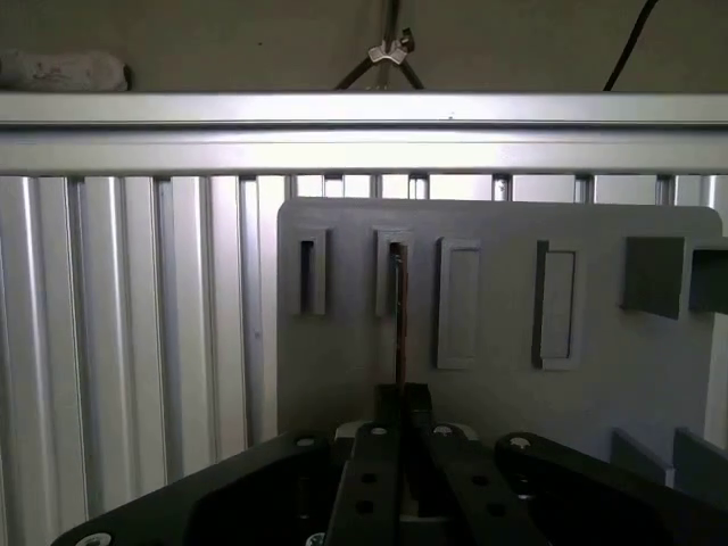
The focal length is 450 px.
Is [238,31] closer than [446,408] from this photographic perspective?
No

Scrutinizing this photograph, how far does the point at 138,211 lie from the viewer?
208mm

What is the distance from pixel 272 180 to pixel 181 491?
0.148 meters

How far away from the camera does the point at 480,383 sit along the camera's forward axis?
210mm

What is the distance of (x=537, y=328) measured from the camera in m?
0.206

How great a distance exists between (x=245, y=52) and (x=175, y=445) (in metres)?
0.924

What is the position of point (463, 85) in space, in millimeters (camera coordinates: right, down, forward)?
(211, -410, 957)

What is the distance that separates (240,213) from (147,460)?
0.423ft

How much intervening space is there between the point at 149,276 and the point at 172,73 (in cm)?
90.3

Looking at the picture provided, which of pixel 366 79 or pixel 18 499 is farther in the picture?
pixel 366 79

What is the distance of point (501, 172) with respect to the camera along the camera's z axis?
0.210 metres

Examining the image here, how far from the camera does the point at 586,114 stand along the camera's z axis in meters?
0.208

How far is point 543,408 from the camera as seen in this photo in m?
0.212

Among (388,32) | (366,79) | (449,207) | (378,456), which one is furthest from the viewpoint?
(366,79)

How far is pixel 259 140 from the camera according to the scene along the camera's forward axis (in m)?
0.208

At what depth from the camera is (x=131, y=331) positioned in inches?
8.37

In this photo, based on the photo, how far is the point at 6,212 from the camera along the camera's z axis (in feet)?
0.678

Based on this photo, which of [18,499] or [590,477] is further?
[18,499]

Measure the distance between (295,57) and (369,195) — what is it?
85.9 centimetres

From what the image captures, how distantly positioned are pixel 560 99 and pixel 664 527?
18.5 centimetres

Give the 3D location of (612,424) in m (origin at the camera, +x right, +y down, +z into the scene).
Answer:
(0.119, 0.071, 0.214)

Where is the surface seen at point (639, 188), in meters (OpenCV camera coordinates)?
(0.131, -0.043, 0.212)

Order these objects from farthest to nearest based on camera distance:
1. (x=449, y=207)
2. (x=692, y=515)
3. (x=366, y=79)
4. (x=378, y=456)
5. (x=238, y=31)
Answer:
1. (x=238, y=31)
2. (x=366, y=79)
3. (x=449, y=207)
4. (x=378, y=456)
5. (x=692, y=515)
